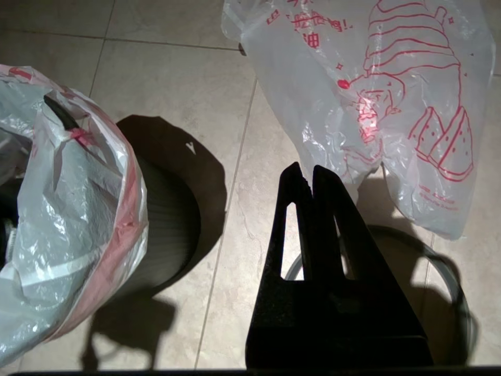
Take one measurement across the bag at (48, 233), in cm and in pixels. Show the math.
True size ≈ 23.0 cm
Edges: (48, 79), (48, 339)
Size in pixels = 339 - 79 = 260 px
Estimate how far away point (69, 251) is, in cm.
26.6
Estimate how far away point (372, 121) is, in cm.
41.0
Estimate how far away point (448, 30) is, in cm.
40.5
